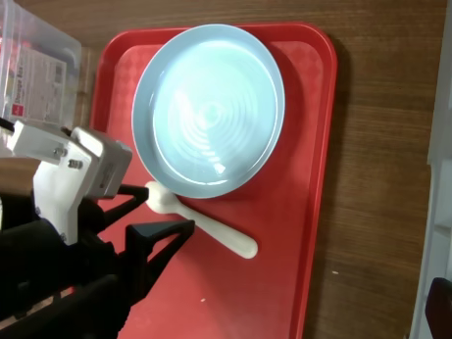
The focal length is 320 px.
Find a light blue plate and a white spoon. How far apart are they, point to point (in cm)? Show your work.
Light blue plate: pixel (209, 111), depth: about 35.1 cm
White spoon: pixel (163, 202), depth: about 35.7 cm
Difference across the image: about 11.4 cm
Depth difference = 35.7 - 35.1 = 0.6 cm
Distance = sqrt(difference across the image^2 + depth difference^2) = sqrt(11.4^2 + 0.6^2) = 11.4 cm
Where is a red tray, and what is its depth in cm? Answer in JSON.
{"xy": [224, 304], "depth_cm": 33.7}
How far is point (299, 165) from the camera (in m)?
0.316
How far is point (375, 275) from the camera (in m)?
0.291
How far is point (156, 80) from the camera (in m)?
0.368
